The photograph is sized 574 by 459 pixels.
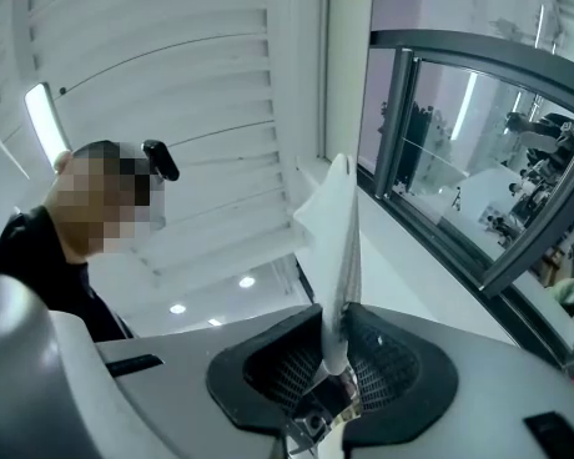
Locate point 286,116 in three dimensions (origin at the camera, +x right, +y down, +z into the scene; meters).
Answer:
(-0.038, -0.901, 1.380)

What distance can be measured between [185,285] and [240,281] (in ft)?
11.393

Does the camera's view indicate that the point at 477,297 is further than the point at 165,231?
No

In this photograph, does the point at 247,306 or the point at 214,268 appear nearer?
the point at 214,268

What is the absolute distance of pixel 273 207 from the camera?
225.6cm

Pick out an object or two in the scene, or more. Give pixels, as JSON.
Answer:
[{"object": "slipper", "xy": [337, 260]}]

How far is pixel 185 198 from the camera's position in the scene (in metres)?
1.782

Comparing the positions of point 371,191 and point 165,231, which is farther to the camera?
point 165,231

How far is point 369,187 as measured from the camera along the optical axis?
1.142m

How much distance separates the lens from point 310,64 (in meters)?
1.029

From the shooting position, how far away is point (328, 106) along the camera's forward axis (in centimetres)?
119.7

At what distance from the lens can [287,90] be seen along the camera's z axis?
3.972 feet

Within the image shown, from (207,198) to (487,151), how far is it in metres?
2.108

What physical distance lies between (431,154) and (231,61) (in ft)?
4.992

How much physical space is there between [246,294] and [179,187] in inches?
194.07

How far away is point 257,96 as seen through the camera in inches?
54.29

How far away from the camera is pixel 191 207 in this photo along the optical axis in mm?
1873

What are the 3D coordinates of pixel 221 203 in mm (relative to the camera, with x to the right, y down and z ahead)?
(-685, -257, 1973)
